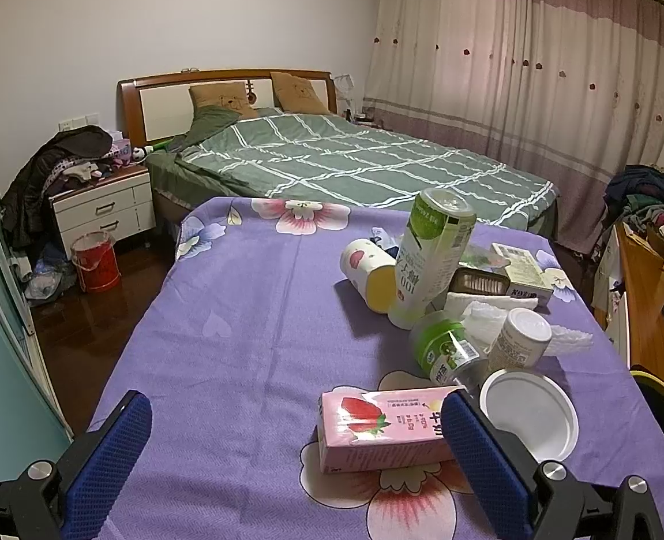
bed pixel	column 352, row 166
